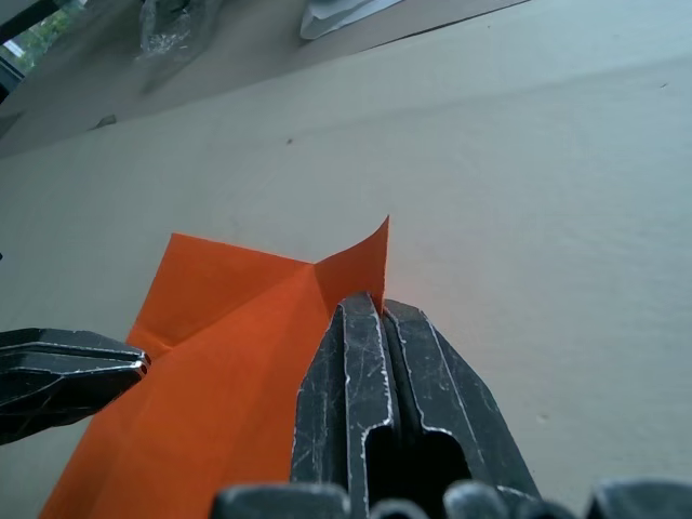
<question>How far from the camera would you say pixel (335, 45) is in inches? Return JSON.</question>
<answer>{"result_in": 10}</answer>
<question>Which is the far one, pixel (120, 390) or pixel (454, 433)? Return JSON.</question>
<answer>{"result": "pixel (120, 390)"}</answer>
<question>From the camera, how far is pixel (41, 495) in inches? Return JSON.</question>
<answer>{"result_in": 6}</answer>
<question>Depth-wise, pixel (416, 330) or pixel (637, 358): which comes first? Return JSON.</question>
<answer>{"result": "pixel (416, 330)"}</answer>
